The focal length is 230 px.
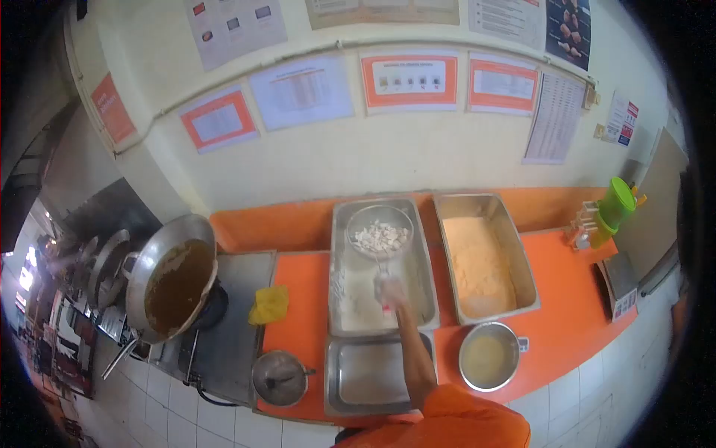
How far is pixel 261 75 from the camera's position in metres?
0.545

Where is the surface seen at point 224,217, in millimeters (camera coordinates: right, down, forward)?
(-581, -26, 1013)

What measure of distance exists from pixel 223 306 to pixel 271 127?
0.727 metres

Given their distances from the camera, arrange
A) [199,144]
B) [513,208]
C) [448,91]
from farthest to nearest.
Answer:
[513,208]
[199,144]
[448,91]

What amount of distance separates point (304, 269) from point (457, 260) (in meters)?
0.624

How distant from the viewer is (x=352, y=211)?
0.876 m

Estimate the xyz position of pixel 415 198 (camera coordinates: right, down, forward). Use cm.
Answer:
(30.6, -10.3, 93.3)

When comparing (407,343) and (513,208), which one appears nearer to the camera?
(407,343)

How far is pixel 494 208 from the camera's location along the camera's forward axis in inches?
33.03

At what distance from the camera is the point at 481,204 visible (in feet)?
2.788

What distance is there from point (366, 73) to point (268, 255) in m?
0.817

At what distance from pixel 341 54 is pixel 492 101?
0.497m

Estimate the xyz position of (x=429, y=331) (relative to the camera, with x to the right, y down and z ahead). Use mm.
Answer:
(252, 319, 587)

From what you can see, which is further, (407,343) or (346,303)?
(346,303)

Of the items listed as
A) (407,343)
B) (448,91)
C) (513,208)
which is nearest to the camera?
(407,343)

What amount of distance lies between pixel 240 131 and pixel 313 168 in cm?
31.0

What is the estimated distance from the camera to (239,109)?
0.642m

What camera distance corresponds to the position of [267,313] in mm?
788

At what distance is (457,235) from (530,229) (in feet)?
1.316

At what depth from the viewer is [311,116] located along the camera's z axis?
67.5cm

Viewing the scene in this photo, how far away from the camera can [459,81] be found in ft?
1.749

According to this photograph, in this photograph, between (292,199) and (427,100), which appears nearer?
(427,100)

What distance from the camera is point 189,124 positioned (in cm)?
65.1
